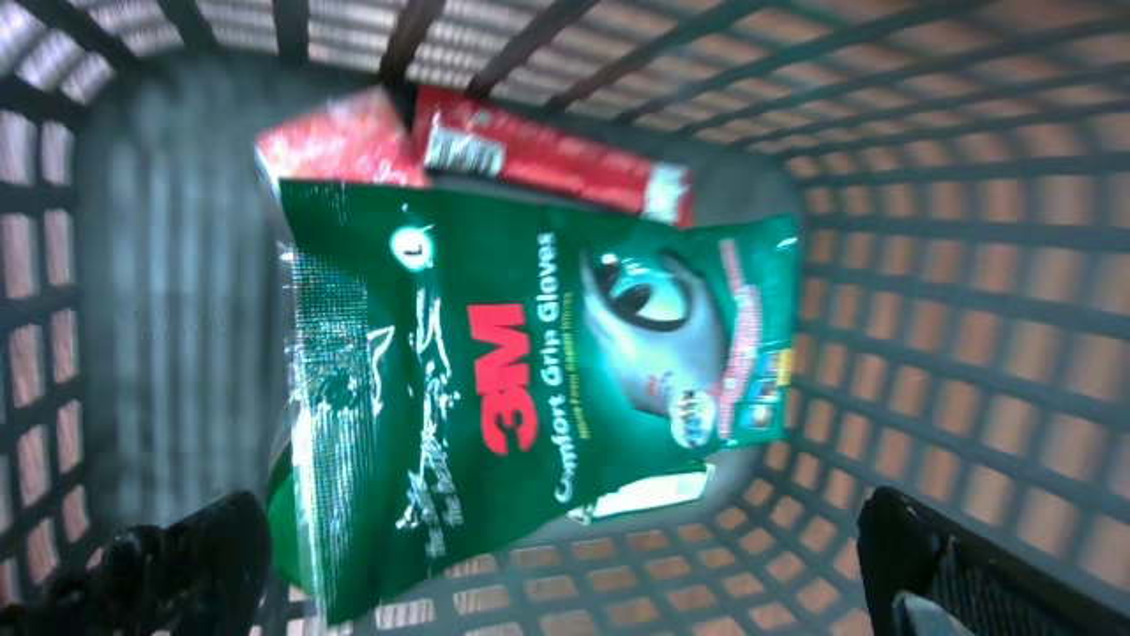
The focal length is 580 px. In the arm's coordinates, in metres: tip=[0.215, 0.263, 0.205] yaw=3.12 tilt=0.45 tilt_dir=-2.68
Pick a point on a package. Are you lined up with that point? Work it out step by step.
Package: at (477, 140)
Going straight down, the gripper lands at: (428, 333)
Error right in the picture ≈ 0.036 m
Error up in the picture ≈ 0.070 m
Picture right, in the arm's axes = (cos(yaw), sin(yaw)) = (cos(3.12), sin(3.12)) = (-1.000, 0.022)
Picture up, in the arm's axes = (-sin(yaw), cos(yaw)) = (-0.022, -1.000)
Move = error right × picture right + error up × picture up = 0.036 × (-1.000, 0.022) + 0.070 × (-0.022, -1.000) = (-0.038, -0.069) m
New position = tip + move = (0.215, 0.263) + (-0.038, -0.069) = (0.177, 0.194) m
Length of the move = √((-0.038)² + (-0.069)²) = 0.079 m
Lined up (within 0.02 m)? 0.079 ≥ 0.02, so no
